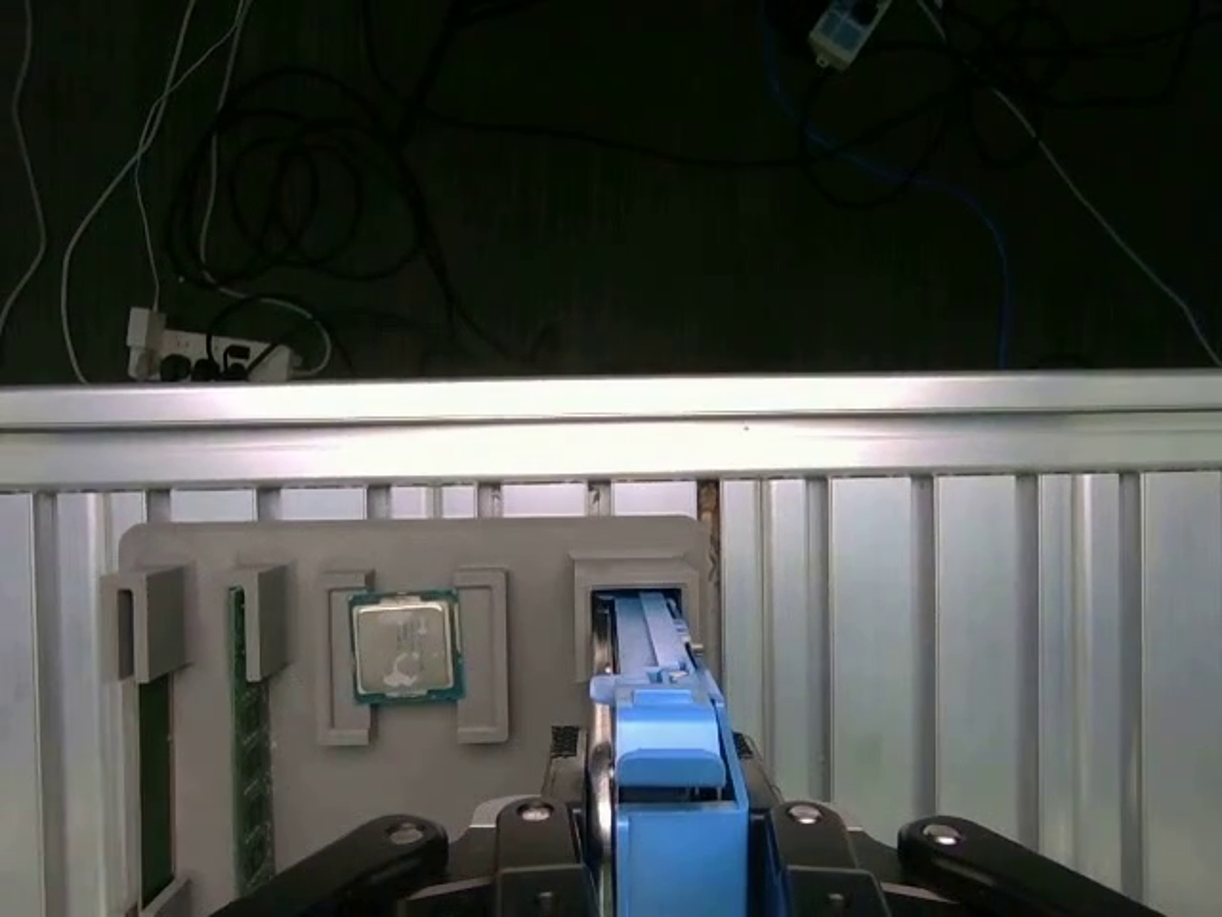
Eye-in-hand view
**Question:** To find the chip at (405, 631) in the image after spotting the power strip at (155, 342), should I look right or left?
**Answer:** Right

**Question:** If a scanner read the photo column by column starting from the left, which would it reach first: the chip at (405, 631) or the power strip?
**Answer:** The power strip

